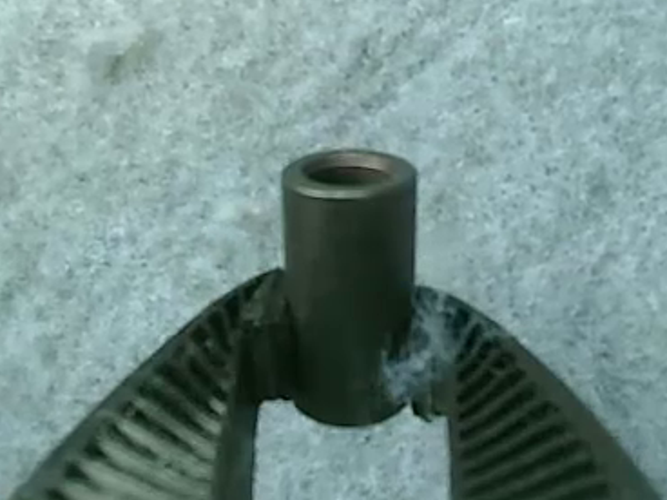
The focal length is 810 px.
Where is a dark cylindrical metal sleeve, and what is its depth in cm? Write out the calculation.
Location: (348, 200)
Edge pixels: (349, 151), (349, 424)
Span in the image = 424 - 151 = 273 px
Physical span ≈ 3.7 cm
Depth = focal length * physical span / span in the image = 810 * 3.7 / 273 = 11.0 cm
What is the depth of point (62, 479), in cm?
8.3
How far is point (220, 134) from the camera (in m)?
0.170
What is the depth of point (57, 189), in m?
0.177
